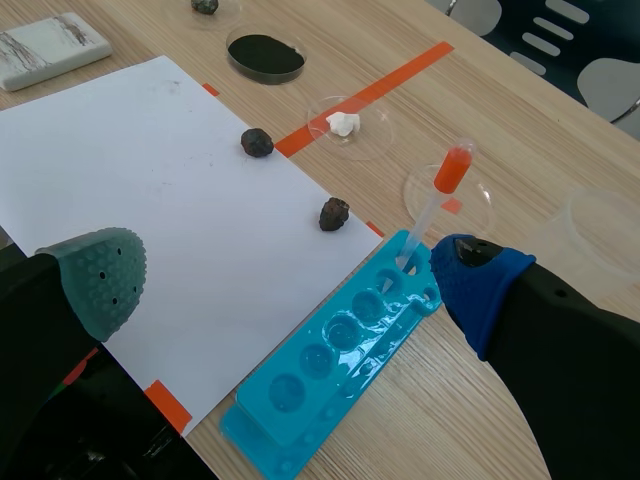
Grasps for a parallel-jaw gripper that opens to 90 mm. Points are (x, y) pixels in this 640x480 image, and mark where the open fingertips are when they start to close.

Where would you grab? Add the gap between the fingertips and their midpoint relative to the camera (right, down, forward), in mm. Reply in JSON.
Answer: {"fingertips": [[215, 139], [297, 155]], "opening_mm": 76, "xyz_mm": [-64, -84, 361]}

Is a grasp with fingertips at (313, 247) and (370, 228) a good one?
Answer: No

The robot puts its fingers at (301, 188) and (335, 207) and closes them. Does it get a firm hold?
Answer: No

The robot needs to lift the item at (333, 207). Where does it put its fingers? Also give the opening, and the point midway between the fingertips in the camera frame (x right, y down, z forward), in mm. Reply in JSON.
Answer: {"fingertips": [[309, 209], [356, 229]], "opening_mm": 44, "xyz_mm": [5, -16, 339]}

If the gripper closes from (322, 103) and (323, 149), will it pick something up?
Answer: No

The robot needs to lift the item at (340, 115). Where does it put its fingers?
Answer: [[307, 124], [375, 130]]

